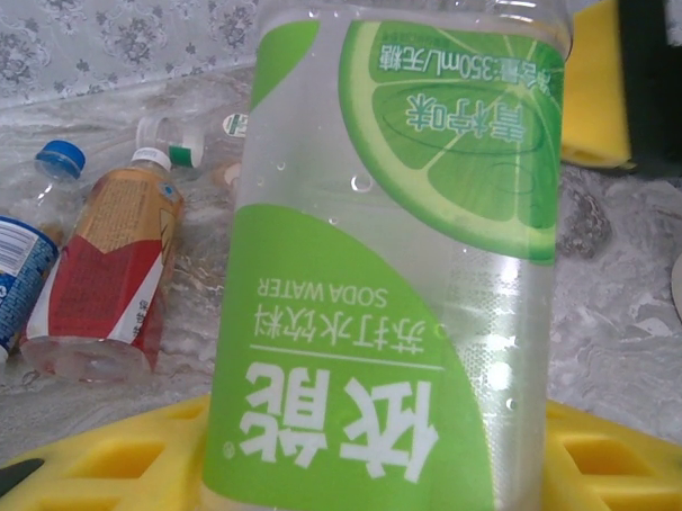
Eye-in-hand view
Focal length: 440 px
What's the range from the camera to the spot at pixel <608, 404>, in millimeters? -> 340 mm
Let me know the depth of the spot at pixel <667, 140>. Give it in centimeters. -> 14.2 cm
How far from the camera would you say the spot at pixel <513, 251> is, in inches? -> 2.4 in
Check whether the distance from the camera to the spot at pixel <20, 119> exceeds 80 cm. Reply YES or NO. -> NO
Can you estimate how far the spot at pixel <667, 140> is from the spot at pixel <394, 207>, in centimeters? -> 13.5 cm
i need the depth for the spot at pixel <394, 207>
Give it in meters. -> 0.060 m
